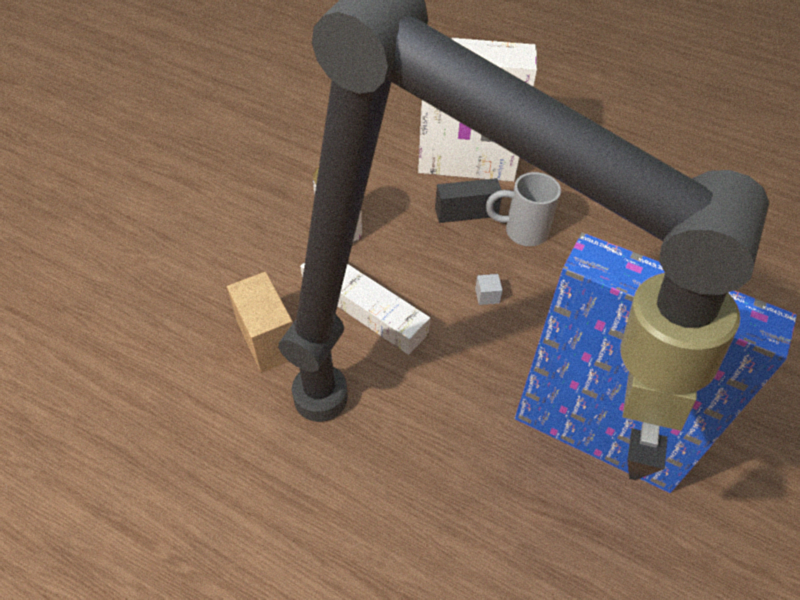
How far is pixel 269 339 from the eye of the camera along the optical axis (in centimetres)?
84.6

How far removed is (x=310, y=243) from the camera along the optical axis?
0.596 m

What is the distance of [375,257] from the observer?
1.018 metres

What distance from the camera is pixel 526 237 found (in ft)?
3.359

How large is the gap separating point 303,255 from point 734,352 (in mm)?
621

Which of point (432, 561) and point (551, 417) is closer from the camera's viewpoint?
point (432, 561)

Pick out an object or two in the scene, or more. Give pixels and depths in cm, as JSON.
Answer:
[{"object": "cube", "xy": [488, 289], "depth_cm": 94.7}, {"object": "mug", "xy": [526, 213], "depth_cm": 98.8}]

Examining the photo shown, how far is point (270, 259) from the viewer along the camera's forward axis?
1.012 meters

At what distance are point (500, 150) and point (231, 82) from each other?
54.6cm

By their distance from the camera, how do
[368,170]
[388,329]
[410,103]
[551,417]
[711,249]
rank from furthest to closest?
[410,103] > [388,329] > [551,417] > [368,170] > [711,249]

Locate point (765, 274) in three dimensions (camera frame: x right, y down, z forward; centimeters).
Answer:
(54.6, -3.8, 101.2)

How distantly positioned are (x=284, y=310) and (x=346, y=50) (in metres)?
0.486

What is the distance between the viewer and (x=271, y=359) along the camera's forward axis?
0.880 metres

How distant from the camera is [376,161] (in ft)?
3.773

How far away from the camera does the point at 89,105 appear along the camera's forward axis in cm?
122.9

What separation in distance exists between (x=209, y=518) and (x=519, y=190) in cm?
62.6

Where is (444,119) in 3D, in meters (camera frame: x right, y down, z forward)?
(0.068, -0.278, 1.042)

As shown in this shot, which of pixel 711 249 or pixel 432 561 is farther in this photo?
pixel 432 561
